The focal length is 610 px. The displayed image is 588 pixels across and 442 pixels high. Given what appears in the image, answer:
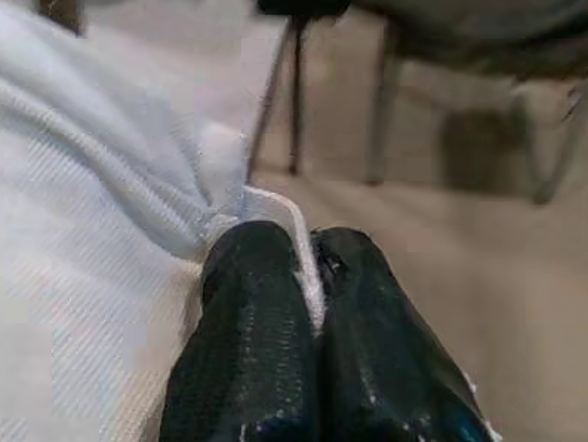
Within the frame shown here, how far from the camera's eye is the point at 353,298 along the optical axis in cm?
7.3

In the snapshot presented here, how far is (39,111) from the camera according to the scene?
0.095 metres

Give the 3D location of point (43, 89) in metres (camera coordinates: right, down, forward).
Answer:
(-0.041, -0.022, 0.096)

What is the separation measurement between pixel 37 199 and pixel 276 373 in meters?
0.052

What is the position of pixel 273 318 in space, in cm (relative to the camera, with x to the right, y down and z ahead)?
(-0.2, 1.1, 6.7)

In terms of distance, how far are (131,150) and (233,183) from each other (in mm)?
18

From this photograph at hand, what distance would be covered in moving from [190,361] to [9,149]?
0.052 meters

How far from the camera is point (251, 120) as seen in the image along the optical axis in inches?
12.67

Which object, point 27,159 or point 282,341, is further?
point 27,159

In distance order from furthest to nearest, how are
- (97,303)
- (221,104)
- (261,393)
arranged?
(221,104) → (97,303) → (261,393)

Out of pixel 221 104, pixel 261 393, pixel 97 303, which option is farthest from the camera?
pixel 221 104

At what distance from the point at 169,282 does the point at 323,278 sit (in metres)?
0.029

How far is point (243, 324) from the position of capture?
0.065 m

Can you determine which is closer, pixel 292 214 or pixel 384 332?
pixel 384 332

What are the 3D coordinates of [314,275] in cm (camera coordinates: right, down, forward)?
(0.3, 0.7, 8.0)

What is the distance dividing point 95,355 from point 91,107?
41 mm

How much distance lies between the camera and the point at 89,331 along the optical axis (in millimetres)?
82

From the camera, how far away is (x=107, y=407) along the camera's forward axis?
7.8 cm

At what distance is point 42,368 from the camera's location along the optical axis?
75 mm

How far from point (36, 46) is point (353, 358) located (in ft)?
0.240

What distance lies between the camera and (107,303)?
0.087 metres

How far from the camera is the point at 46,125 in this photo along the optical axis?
0.313 feet

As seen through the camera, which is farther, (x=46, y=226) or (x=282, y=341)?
(x=46, y=226)
